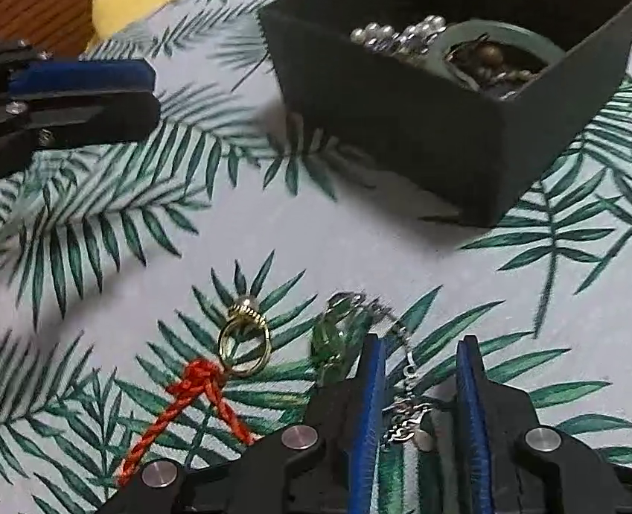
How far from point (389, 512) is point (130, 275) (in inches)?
5.33

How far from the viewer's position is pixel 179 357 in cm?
15.5

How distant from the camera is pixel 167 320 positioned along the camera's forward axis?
16.6 centimetres

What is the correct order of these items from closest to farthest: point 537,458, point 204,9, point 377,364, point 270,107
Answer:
point 537,458, point 377,364, point 270,107, point 204,9

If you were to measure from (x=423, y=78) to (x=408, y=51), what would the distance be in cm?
8.5

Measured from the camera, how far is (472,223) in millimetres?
160

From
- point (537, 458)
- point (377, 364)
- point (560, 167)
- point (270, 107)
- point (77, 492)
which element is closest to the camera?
point (537, 458)

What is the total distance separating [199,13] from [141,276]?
27.0cm

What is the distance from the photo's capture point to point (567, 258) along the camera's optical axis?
0.142m

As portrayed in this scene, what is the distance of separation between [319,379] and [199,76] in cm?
21.4

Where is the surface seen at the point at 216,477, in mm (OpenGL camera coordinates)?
(-21, -42, -80)

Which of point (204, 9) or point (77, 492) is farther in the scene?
point (204, 9)

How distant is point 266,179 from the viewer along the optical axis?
19.7 cm

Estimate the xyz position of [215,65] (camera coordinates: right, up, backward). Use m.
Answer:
(-0.070, 0.121, -0.275)

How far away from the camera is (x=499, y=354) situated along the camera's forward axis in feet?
0.426

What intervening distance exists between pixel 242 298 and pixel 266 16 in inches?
4.63

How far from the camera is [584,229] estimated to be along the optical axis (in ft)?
0.482

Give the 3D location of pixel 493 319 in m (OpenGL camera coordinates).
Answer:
(0.056, -0.020, -0.136)

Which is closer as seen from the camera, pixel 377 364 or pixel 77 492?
pixel 377 364

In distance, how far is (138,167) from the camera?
22.6 cm

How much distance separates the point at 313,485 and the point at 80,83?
0.487 feet

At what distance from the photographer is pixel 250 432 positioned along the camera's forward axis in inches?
5.25

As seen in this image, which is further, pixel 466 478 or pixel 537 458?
pixel 466 478
